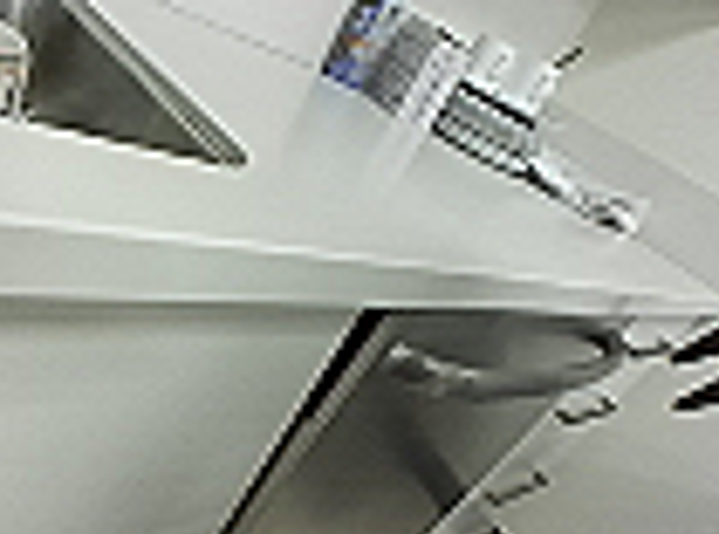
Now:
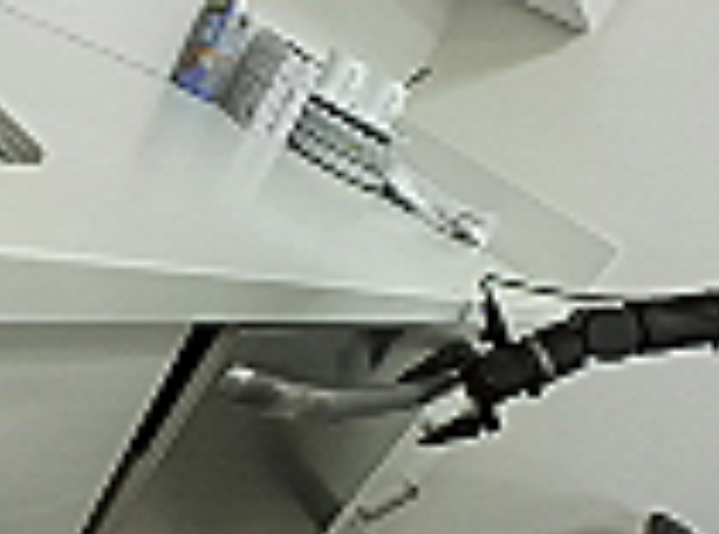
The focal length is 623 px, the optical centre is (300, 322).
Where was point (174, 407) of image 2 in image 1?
[339, 381]
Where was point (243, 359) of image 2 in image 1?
[404, 340]
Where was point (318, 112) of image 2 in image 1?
[467, 99]
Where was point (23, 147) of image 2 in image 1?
[223, 147]
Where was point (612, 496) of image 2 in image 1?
out of view
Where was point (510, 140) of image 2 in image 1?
[667, 120]
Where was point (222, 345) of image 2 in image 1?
[386, 328]
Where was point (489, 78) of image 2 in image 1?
[647, 54]
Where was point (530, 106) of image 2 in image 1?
[693, 82]
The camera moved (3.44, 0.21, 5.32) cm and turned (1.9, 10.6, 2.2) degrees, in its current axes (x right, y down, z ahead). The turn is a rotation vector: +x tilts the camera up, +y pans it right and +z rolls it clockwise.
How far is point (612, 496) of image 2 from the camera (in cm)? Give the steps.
In image 1: out of view, so can't triangulate
Depth by eye ≈ 136.4 cm
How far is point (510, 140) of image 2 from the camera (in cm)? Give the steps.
In image 1: (667, 120)
Lens distortion: small
Corrected for the turn = (667, 120) rotated by (-1.9, -10.6, -2.2) degrees = (516, 148)
Shift in y = 148 - 140 = 8 px, too small to triangulate
Depth by eye ≈ 148.4 cm
